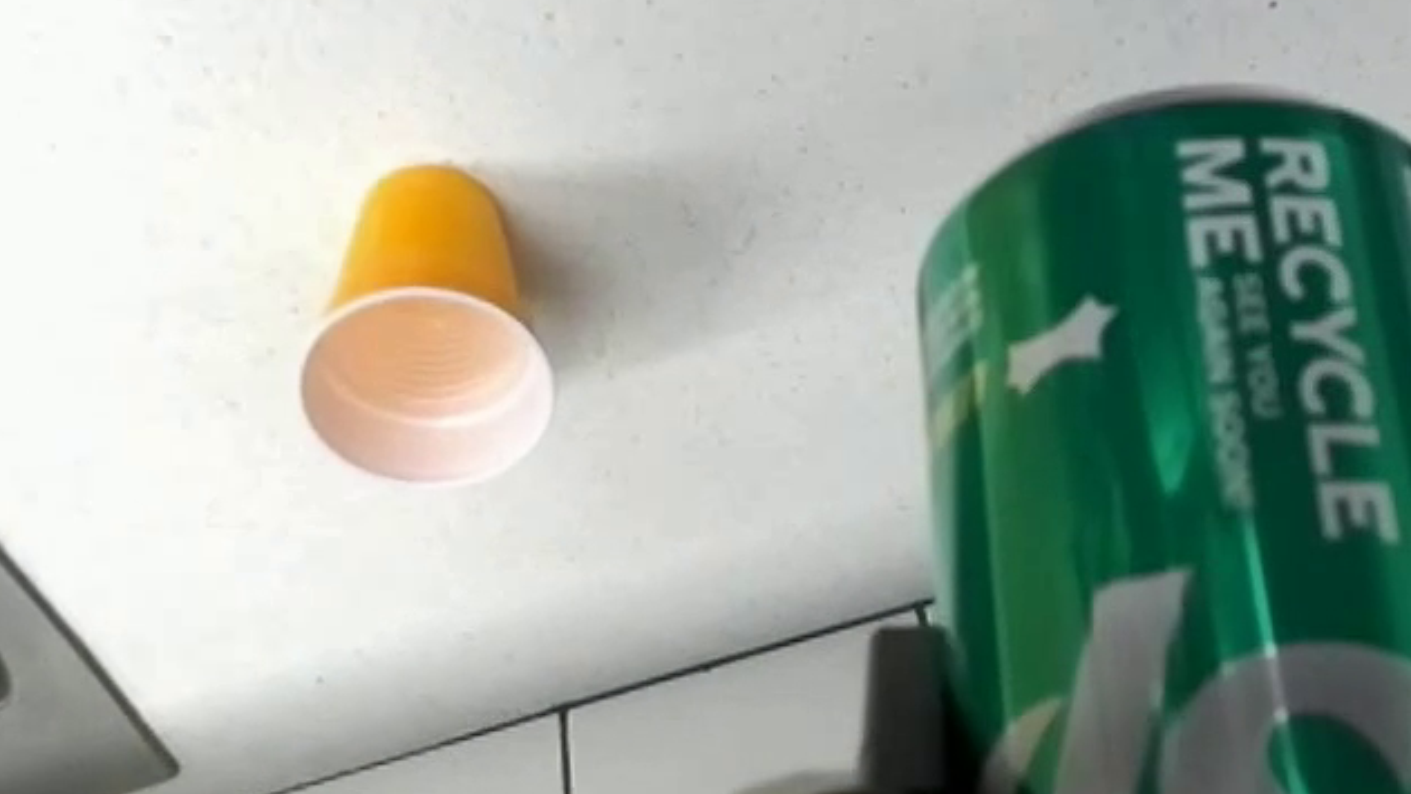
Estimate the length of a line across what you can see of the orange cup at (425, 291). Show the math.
Actual span ~ 13.2 cm
Edge pixels: (425, 164), (425, 484)
Span in pixels = 484 - 164 = 320 px
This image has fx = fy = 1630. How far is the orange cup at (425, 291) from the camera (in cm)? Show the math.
Distance from the camera = focal length * actual span / span in pixels = 1630 * 13.2 / 320 = 67.2 cm
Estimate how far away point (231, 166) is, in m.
0.651
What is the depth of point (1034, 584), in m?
0.139
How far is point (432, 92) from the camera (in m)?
0.648
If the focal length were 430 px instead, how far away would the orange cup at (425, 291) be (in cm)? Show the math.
Distance from the camera = focal length * actual span / span in pixels = 430 * 13.2 / 320 = 17.7 cm
